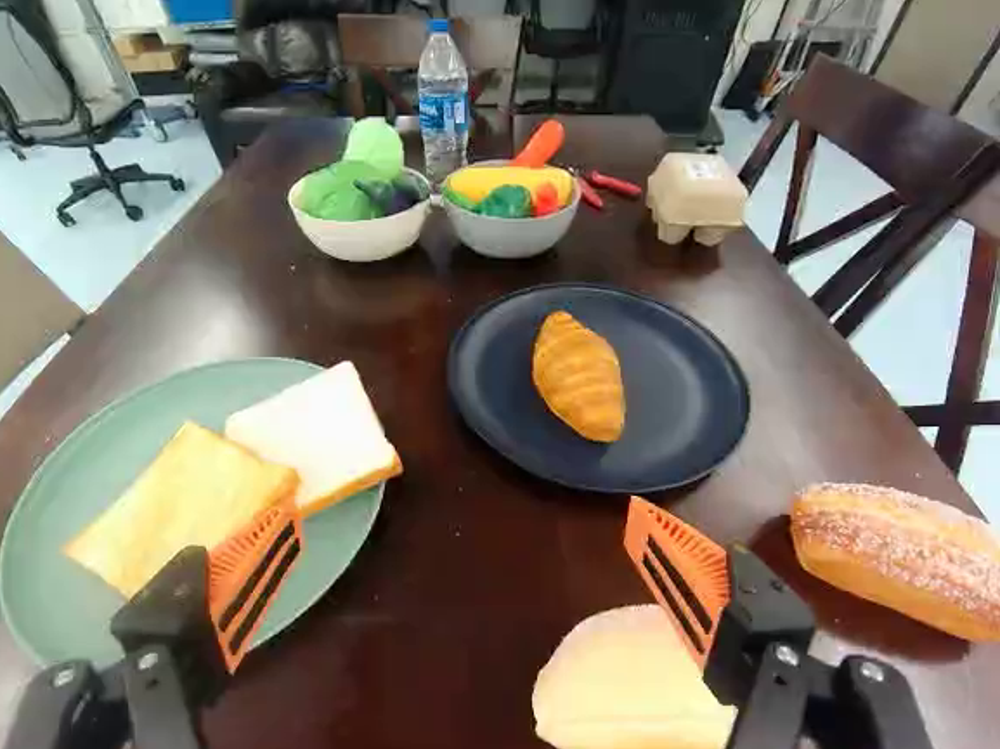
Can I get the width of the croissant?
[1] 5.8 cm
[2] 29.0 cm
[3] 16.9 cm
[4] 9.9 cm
4

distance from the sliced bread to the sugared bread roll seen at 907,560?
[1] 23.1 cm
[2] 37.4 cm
2

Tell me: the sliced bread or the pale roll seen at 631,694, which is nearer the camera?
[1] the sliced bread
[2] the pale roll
2

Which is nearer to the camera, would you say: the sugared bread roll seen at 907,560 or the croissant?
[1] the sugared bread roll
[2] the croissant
1

